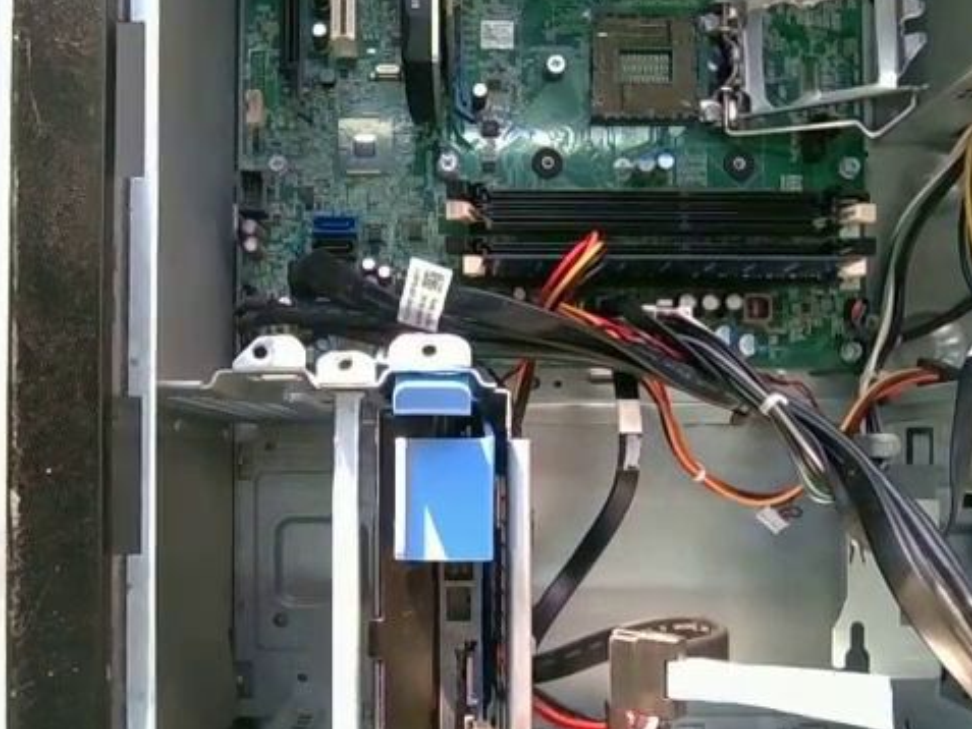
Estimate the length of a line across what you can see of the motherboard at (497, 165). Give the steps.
Physical size: about 24.2 cm
Edge pixels: (241, 165), (865, 165)
Size in the image = 865 - 241 = 624 px
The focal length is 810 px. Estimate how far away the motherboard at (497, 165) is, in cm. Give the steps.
Distance = focal length * physical size / size in the image = 810 * 24.2 / 624 = 31.4 cm
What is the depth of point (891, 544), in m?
0.21
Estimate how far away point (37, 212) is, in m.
0.16
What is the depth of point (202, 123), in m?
0.27
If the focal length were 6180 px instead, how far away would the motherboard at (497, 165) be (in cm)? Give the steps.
Distance = focal length * physical size / size in the image = 6180 * 24.2 / 624 = 239.7 cm
